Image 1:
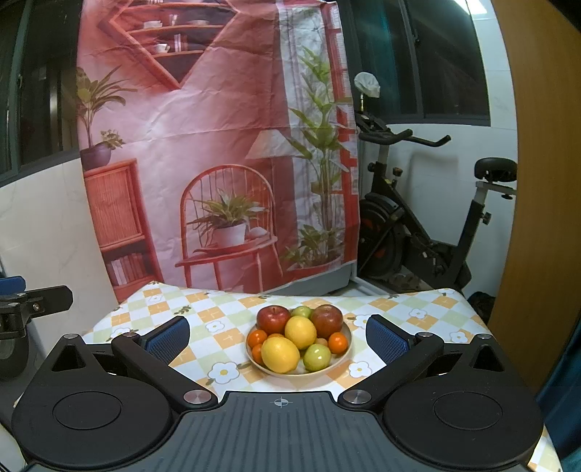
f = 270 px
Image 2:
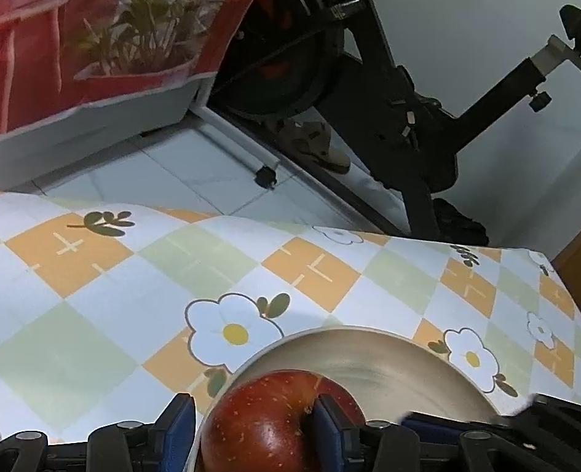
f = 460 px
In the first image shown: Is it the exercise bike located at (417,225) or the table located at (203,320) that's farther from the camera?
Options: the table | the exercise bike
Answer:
the exercise bike
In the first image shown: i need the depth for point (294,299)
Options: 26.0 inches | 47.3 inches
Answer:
26.0 inches
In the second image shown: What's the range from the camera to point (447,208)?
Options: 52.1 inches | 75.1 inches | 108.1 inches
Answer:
52.1 inches
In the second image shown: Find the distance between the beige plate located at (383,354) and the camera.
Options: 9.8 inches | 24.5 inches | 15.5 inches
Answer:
9.8 inches
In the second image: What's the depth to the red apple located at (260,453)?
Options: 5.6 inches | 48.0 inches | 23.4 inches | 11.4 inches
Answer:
5.6 inches
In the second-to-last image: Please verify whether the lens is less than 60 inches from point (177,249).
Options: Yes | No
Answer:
Yes
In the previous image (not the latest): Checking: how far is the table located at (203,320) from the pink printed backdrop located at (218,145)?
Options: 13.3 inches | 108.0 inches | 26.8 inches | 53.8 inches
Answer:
26.8 inches
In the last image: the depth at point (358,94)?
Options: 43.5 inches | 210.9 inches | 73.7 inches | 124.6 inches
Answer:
43.5 inches
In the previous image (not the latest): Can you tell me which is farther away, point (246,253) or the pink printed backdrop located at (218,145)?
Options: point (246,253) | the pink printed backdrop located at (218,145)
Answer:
point (246,253)
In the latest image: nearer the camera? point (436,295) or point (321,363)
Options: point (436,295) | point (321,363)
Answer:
point (321,363)
